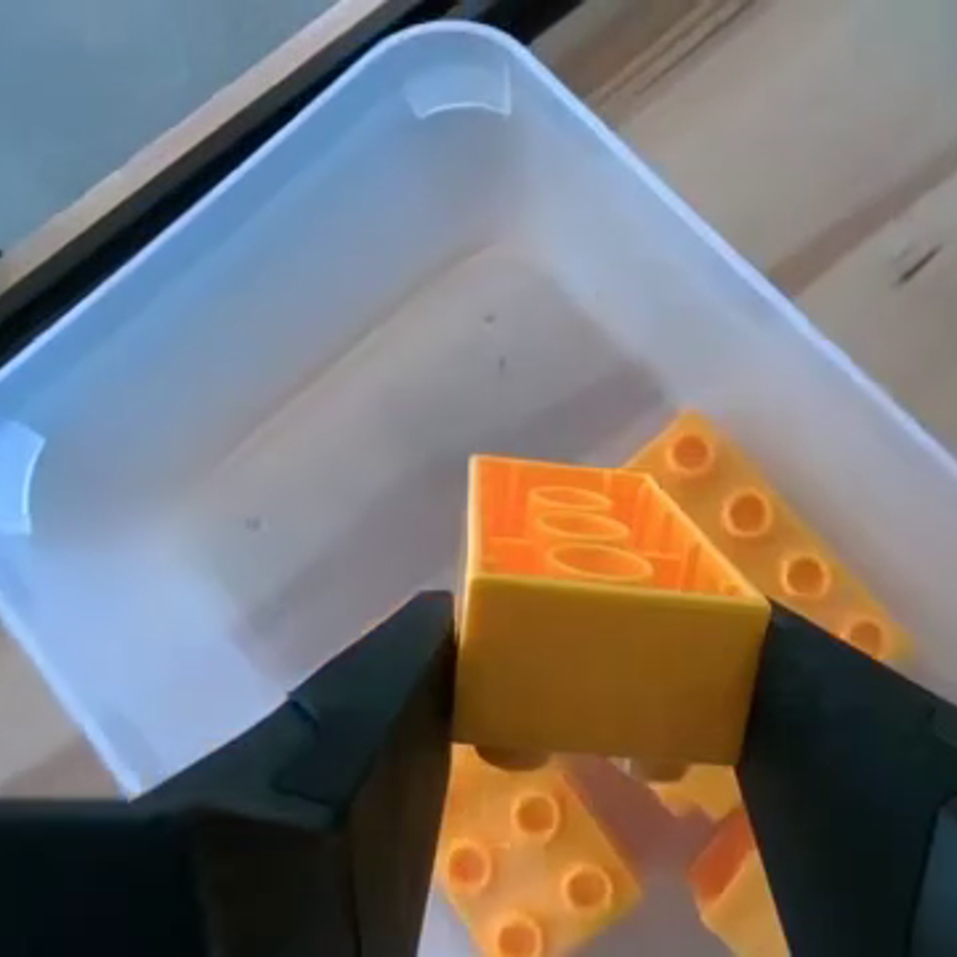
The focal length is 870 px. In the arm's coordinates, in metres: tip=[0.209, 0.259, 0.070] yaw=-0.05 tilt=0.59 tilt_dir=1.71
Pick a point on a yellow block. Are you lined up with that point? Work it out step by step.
Yellow block: pixel (610, 618)
Where the gripper would land: (595, 636)
Offset right in the picture ≈ 0.002 m
Offset up in the picture ≈ 0.000 m
Picture right, in the arm's axes = (cos(yaw), sin(yaw)) = (cos(-0.05), sin(-0.05)) = (0.999, -0.050)
Picture up, in the arm's axes = (-sin(yaw), cos(yaw)) = (0.050, 0.999)
Move = offset right × picture right + offset up × picture up = 0.002 × (0.999, -0.050) + 0.000 × (0.050, 0.999) = (0.002, 0.000) m
Goal = tip + move = (0.209, 0.259) + (0.002, 0.000) = (0.211, 0.259) m
Length of the move = √(0.002² + 0.000²) = 0.002 m
Lined up (within 0.02 m)? 0.002 < 0.02, so yes
